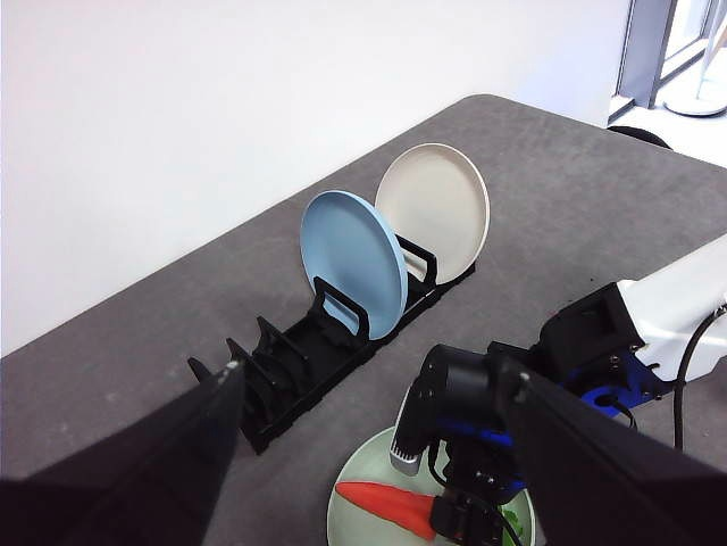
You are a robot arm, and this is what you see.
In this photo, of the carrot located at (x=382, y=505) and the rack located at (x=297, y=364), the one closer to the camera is the carrot.
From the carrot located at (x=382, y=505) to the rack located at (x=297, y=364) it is 20 cm.
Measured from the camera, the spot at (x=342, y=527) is 53 cm away.
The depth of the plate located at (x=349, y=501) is 54 cm.
